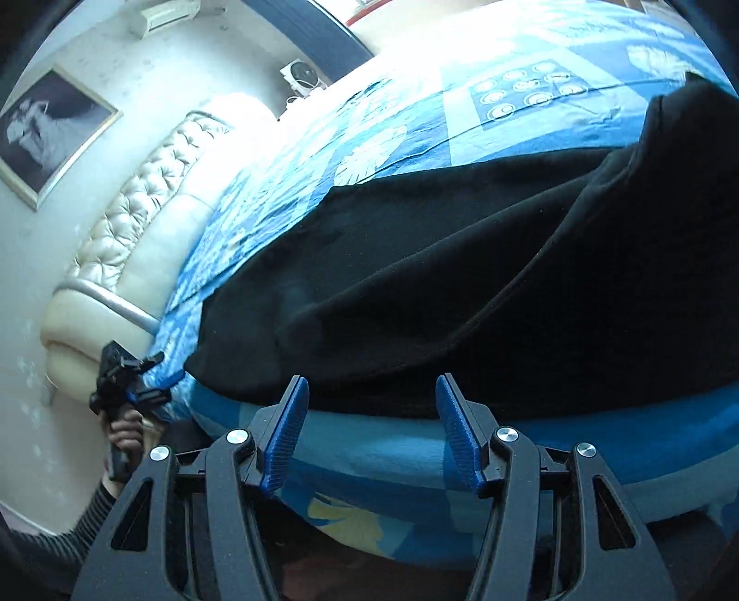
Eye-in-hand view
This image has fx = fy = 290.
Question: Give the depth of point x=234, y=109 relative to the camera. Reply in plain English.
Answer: Measured from the camera, point x=234, y=109 is 131.3 centimetres away.

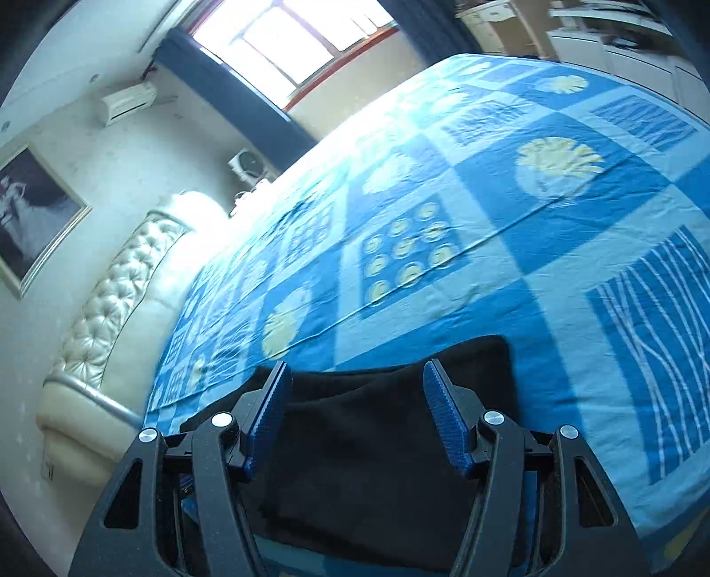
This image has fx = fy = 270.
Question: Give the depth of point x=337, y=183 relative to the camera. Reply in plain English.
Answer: Measured from the camera, point x=337, y=183 is 68.5 centimetres away.

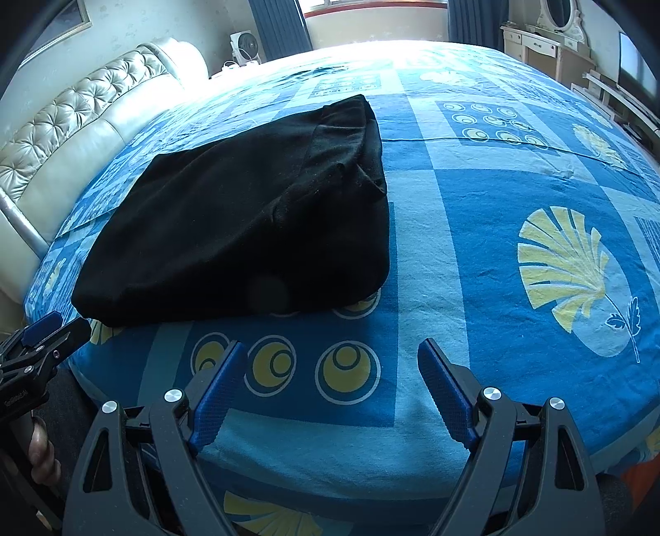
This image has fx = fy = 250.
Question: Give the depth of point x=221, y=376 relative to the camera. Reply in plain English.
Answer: Measured from the camera, point x=221, y=376 is 8.5 centimetres away.

